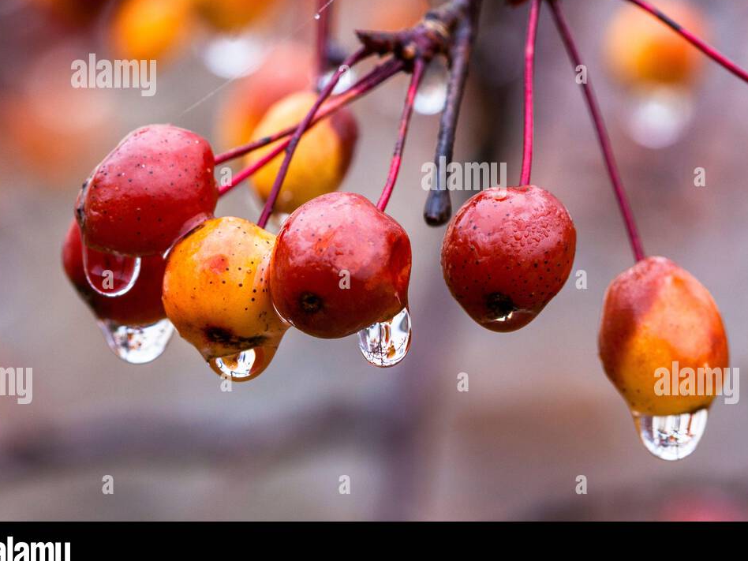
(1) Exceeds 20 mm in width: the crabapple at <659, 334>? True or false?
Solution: false
